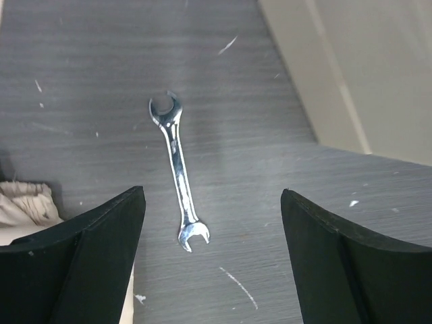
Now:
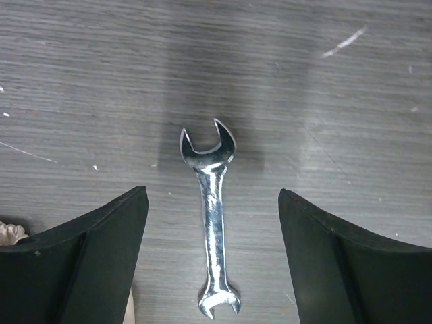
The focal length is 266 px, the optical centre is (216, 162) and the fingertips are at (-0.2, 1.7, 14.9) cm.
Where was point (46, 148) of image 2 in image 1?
[65, 124]
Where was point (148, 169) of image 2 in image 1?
[131, 130]
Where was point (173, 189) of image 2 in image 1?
[148, 143]
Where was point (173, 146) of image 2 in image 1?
[145, 113]
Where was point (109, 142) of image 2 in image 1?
[105, 115]
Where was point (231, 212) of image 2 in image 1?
[189, 156]
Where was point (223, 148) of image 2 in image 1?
[176, 107]
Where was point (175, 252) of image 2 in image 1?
[155, 194]
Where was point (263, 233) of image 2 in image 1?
[213, 169]
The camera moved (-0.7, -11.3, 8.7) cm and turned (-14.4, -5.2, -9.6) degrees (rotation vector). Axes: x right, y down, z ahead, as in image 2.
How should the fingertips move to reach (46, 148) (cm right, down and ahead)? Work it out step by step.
In image 1: (65, 124)
Lens distortion: small
Without the rotation = (65, 124) rotated by (14.4, 5.2, 9.6) degrees = (99, 31)
Parallax in y = 31 - 148 = -117 px
Pixels from centre = 31 - 162 = -131 px
Depth = (focal length × move down - pixels from centre × move ahead) / parallax = (266 × (-11.3) - (-131) × 8.7) / (-117) = (-3005.8 - (-1139.7)) / (-117) = -1866.1 / (-117) = 15.9 cm
Right of the camera = (x - centre x) × depth / focal length = (46 - 216) × 15.9 / 266 = -10.2 cm
Down from the camera = (y - centre y) × depth / focal length = (148 - 162) × 15.9 / 266 = -0.8 cm
Offset = (right, down, depth) - fingertips = (-10.2, -0.8, 15.9) - (-0.2, 1.7, 14.9) = (-10.0, -2.5, 1.0) cm
Would closing now pinch that exact spot? no
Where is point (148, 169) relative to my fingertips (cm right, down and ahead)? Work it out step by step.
In image 1: (131, 130)
Lens distortion: small
Without the rotation = (131, 130) rotated by (14.4, 5.2, 9.6) degrees = (164, 48)
Parallax in y = 48 - 169 = -121 px
Pixels from centre = 48 - 162 = -114 px
Depth = (focal length × move down - pixels from centre × move ahead) / parallax = (266 × (-11.3) - (-114) × 8.7) / (-121) = (-3005.8 - (-991.8)) / (-121) = -2014 / (-121) = 16.6 cm
Right of the camera = (x - centre x) × depth / focal length = (148 - 216) × 16.6 / 266 = -4.2 cm
Down from the camera = (y - centre y) × depth / focal length = (169 - 162) × 16.6 / 266 = 0.4 cm
Offset = (right, down, depth) - fingertips = (-4.2, 0.4, 16.6) - (-0.2, 1.7, 14.9) = (-4.0, -1.3, 1.7) cm
Would closing now pinch that exact spot? no
